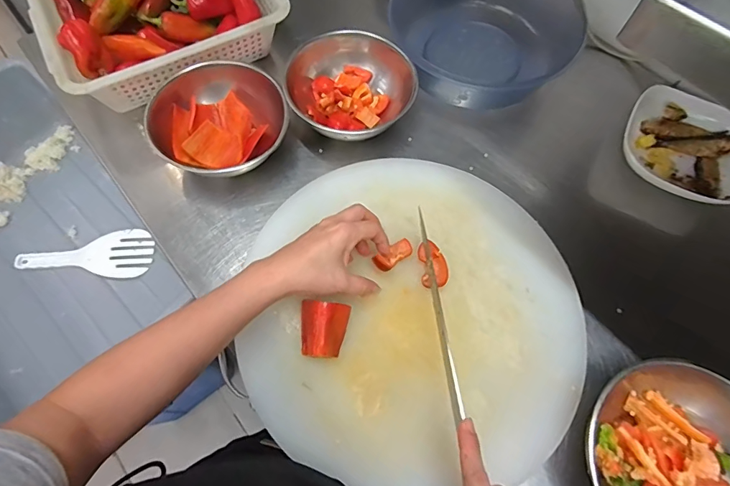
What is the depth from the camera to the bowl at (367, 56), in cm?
57.1
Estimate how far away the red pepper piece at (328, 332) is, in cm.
43.6
